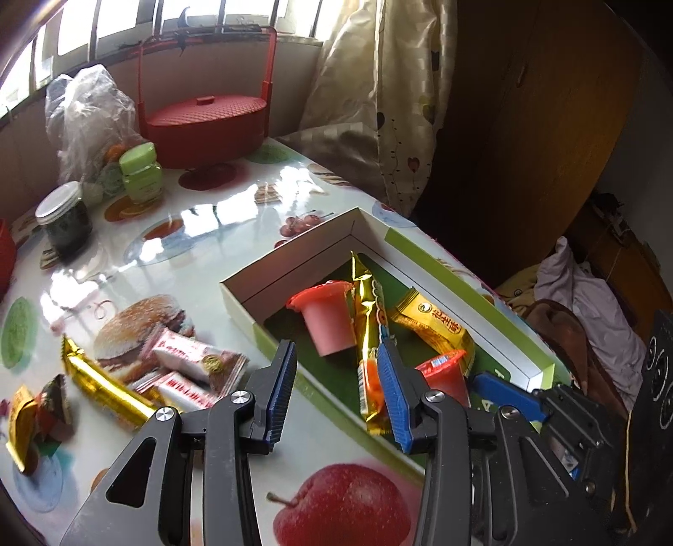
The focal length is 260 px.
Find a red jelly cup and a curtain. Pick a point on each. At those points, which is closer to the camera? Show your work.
Red jelly cup: at (328, 319), depth ≈ 16.1 cm
Curtain: at (379, 97), depth ≈ 48.5 cm
Compare the depths: 16.1 < 48.5
Answer: red jelly cup
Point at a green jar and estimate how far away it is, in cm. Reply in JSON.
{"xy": [141, 174], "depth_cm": 22.6}
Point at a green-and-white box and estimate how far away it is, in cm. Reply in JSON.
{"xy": [425, 256], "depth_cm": 21.6}
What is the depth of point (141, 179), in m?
0.23
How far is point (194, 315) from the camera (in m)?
0.18
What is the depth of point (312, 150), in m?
0.57
